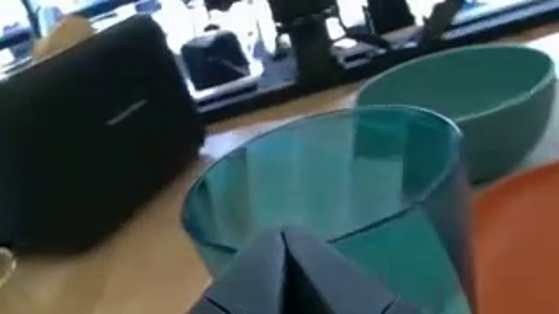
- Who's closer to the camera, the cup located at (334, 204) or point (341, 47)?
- the cup located at (334, 204)
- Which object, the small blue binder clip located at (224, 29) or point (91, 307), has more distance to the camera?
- not visible
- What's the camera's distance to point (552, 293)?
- approx. 31.7 centimetres
